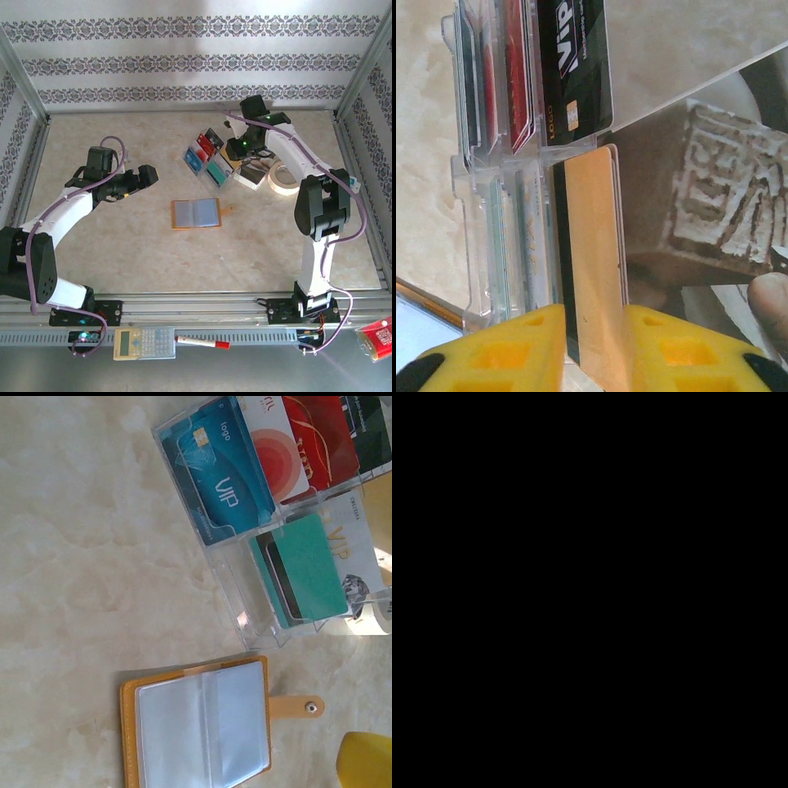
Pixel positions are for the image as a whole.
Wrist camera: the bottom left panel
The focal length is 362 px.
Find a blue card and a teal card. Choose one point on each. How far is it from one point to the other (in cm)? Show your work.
Blue card: at (220, 471), depth ≈ 25.8 cm
Teal card: at (307, 563), depth ≈ 28.1 cm
Offset in the image plane ≈ 9.6 cm
Depth offset = 28.1 - 25.8 = 2.3 cm
Distance = √(offset in the image plane² + depth offset²) = √(9.6² + 2.3²) = 9.9 cm
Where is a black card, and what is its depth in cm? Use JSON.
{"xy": [367, 425], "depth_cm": 25.7}
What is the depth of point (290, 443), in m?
0.251
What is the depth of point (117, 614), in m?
0.235
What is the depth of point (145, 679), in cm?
23.9
